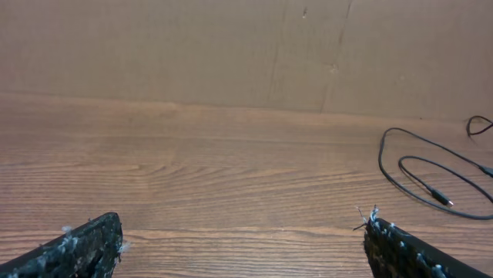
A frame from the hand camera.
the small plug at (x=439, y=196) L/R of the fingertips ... right
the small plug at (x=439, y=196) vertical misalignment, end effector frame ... 18 cm down
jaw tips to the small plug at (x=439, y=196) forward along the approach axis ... 24 cm
